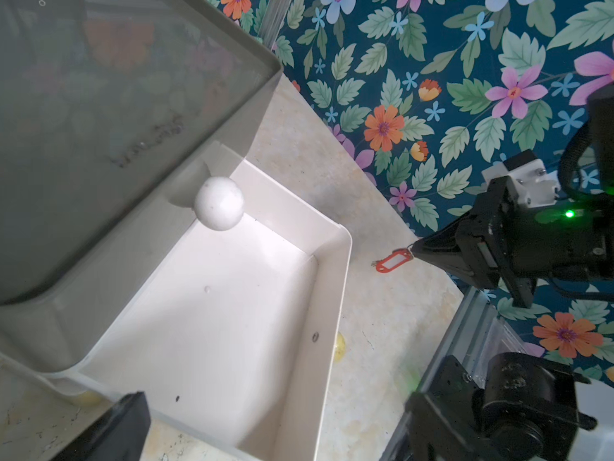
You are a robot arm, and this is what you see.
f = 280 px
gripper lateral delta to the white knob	left: 3.3 cm
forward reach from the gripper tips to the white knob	7.8 cm
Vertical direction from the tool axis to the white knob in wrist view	up
